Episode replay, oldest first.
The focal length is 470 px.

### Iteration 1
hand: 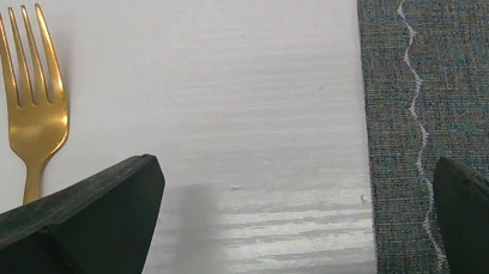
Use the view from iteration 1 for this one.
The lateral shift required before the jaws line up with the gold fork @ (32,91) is 4 inches to the left.

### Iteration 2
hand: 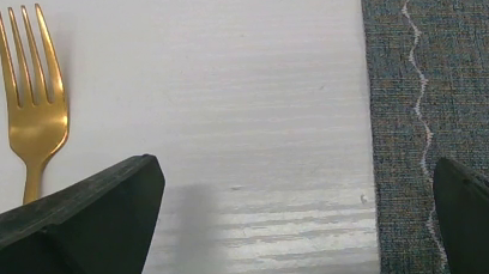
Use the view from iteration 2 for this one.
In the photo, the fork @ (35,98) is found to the left of the gripper.
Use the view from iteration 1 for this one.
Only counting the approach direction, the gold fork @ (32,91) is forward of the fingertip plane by 2 inches.
